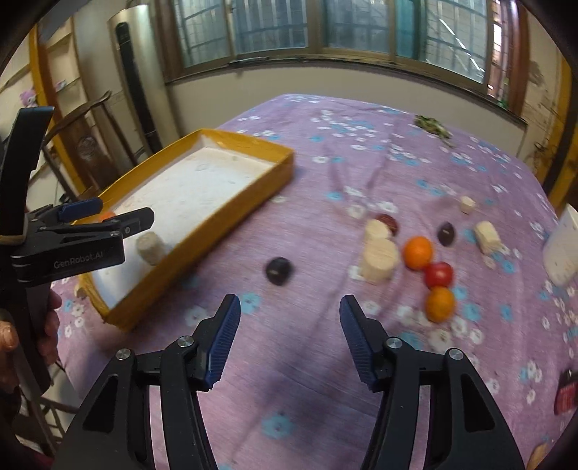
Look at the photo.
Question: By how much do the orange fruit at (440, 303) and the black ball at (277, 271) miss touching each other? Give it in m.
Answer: About 0.126 m

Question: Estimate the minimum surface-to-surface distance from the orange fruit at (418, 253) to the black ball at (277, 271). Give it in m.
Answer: About 0.111 m

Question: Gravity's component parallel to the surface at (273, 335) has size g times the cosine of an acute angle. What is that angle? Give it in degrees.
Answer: About 90°

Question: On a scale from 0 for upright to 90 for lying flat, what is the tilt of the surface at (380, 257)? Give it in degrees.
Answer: About 83°

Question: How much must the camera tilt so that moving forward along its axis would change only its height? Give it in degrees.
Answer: About 41°

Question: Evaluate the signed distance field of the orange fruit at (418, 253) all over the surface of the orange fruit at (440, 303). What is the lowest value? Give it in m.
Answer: About 0.027 m

